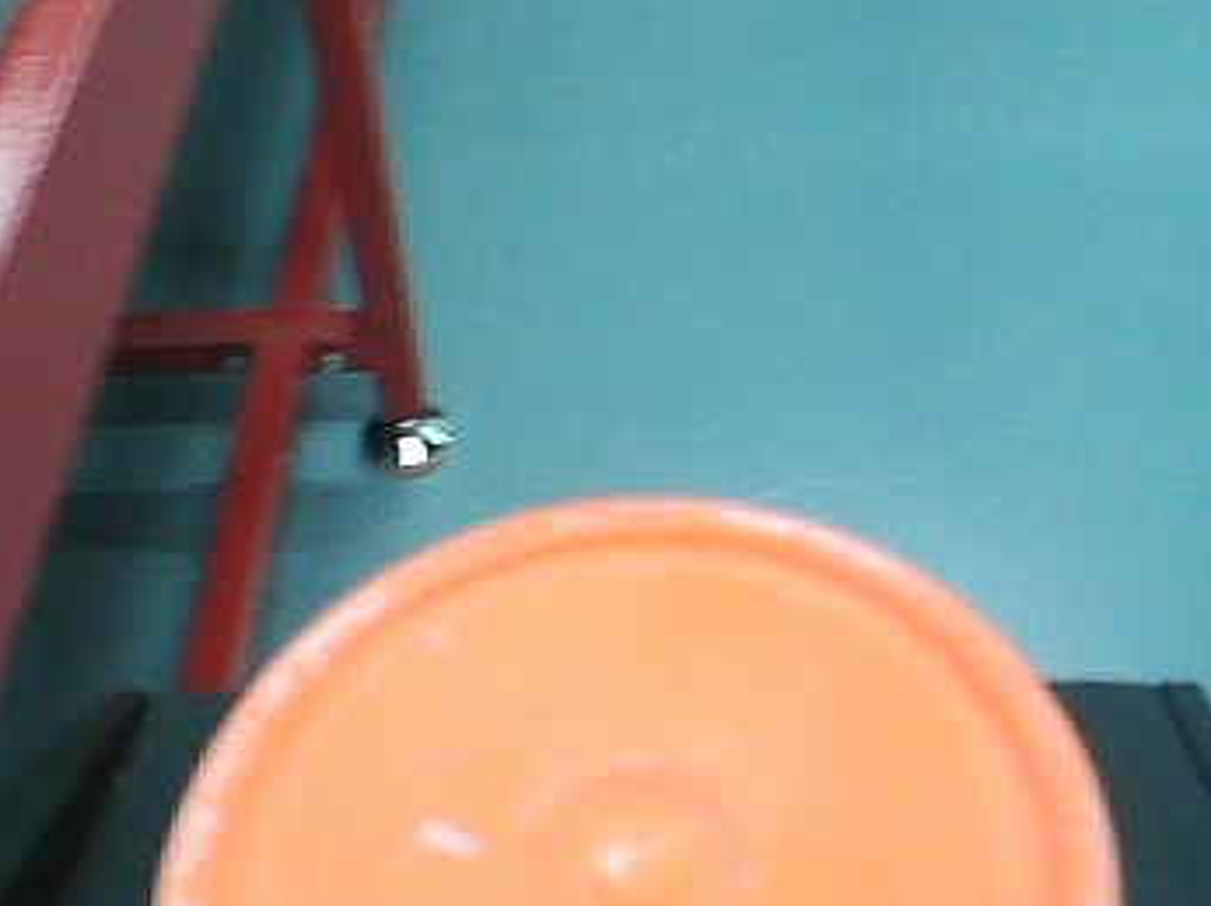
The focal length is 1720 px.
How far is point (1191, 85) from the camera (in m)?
1.88
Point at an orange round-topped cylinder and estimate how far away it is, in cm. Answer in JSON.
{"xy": [638, 890], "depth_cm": 8.8}
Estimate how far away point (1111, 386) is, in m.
1.55
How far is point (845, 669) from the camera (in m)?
0.10
